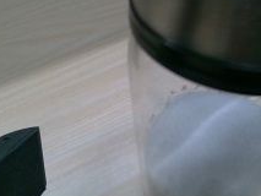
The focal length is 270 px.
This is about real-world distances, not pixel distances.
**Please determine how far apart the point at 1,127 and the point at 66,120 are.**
1.7 inches

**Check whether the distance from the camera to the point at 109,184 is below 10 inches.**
yes

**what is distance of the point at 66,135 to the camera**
6.7 inches

